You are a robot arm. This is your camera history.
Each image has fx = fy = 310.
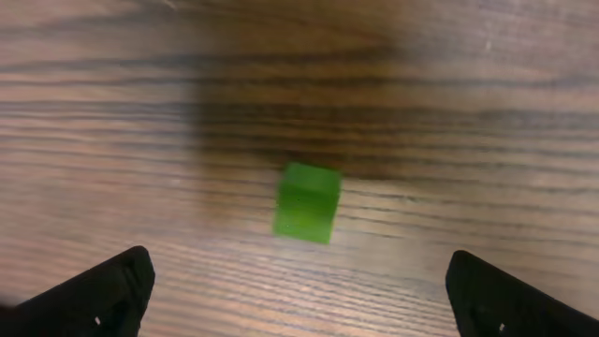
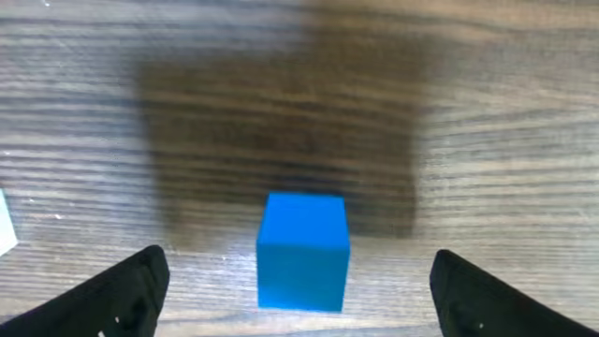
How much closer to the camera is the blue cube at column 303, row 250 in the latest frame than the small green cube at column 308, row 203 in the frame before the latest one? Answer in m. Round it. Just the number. 0.04
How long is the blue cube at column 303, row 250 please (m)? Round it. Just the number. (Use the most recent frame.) 0.04
